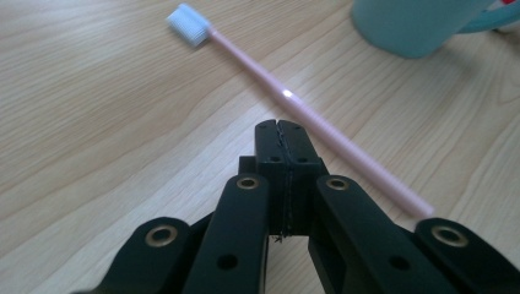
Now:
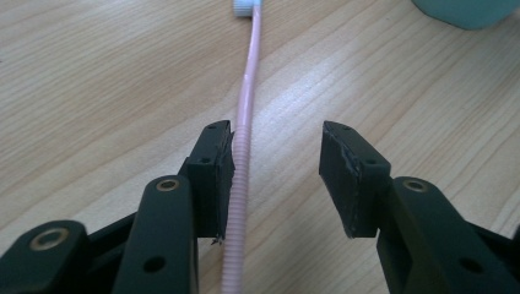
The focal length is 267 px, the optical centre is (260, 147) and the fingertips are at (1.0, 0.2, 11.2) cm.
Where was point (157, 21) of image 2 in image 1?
[118, 49]
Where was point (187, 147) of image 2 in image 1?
[143, 172]
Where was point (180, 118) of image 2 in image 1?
[138, 142]
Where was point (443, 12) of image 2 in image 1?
[386, 43]
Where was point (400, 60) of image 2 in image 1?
[351, 85]
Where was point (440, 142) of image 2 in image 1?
[391, 158]
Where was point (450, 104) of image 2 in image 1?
[397, 124]
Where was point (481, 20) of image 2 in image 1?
[418, 50]
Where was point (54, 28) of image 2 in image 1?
[8, 55]
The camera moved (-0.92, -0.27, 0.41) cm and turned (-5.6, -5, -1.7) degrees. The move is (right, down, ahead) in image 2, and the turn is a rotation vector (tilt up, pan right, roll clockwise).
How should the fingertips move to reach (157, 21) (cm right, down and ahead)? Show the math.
Match in image 1: (118, 49)
Lens distortion: small, but the parallax is too slight for a reliable depth
Depth by eye: about 15.3 cm
Right of the camera = (x - centre x) * depth / focal length = (157 - 260) * 15.3 / 267 = -5.9 cm
Down from the camera = (y - centre y) * depth / focal length = (21 - 147) * 15.3 / 267 = -7.2 cm
Offset = (right, down, depth) - fingertips = (-5.9, -7.2, 15.3) - (1.0, 0.2, 11.2) = (-6.9, -7.4, 4.1) cm
If I closed now, would that point be between the fingertips? no
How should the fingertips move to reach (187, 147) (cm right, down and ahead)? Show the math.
Match in image 1: (143, 172)
Lens distortion: small
With the camera's turn undone = (143, 172) rotated by (5.6, 5, 1.7) degrees = (170, 142)
Shift in x = 170 - 187 = -17 px
Pixels from centre = 170 - 260 = -90 px
Depth = (focal length * move right - pixels from centre * move ahead) / shift = (267 * (-0.92) - (-90) * 0.41) / (-17) = (-245.64 - (-36.9)) / (-17) = -208.74 / (-17) = 12.3 cm
Right of the camera = (x - centre x) * depth / focal length = (187 - 260) * 12.3 / 267 = -3.4 cm
Down from the camera = (y - centre y) * depth / focal length = (147 - 147) * 12.3 / 267 = 0.0 cm
Offset = (right, down, depth) - fingertips = (-3.4, 0.0, 12.3) - (1.0, 0.2, 11.2) = (-4.4, -0.2, 1.1) cm
If I closed now, would that point be between the fingertips? maybe
